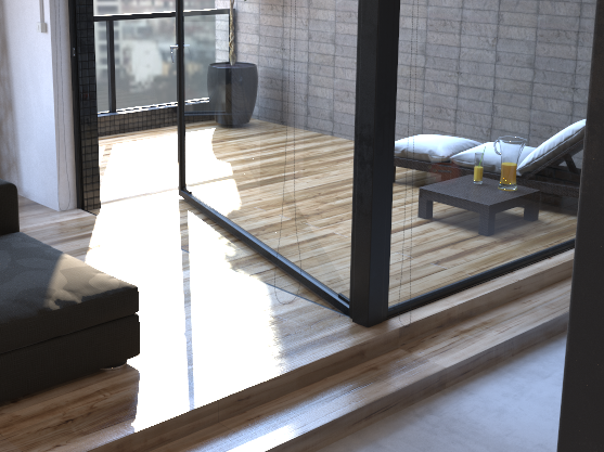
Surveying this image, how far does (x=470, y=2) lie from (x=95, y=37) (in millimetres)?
4762

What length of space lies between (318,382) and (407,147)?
113 cm

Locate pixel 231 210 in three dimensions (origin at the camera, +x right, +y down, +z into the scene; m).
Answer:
(-0.43, -0.09, 5.83)

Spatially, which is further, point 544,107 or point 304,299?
point 544,107

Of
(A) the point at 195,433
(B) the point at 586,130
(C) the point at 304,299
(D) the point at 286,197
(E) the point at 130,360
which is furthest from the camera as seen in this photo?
(D) the point at 286,197

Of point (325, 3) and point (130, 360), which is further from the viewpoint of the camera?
point (325, 3)

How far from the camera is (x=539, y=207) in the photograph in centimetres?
531

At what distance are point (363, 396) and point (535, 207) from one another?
5.95ft

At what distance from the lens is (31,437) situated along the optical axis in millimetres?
3437

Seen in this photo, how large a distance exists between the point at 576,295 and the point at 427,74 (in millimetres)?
3381

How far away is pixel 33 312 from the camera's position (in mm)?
3634

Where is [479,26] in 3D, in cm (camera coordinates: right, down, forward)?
(85, -96, 458)

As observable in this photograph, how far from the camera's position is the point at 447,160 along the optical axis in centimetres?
464

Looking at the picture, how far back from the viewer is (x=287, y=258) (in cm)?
518

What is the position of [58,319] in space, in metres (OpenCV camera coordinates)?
(-0.93, 0.36, 3.69)

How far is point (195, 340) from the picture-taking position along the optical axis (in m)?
4.26

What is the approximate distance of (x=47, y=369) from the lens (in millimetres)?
3709

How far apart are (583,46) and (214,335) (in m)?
2.61

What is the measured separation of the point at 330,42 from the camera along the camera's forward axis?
14.7 ft

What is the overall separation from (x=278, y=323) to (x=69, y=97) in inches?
94.9

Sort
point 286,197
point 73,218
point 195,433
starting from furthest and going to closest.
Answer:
point 73,218 > point 286,197 > point 195,433

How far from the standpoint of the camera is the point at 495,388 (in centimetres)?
432

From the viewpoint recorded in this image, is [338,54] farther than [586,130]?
Yes
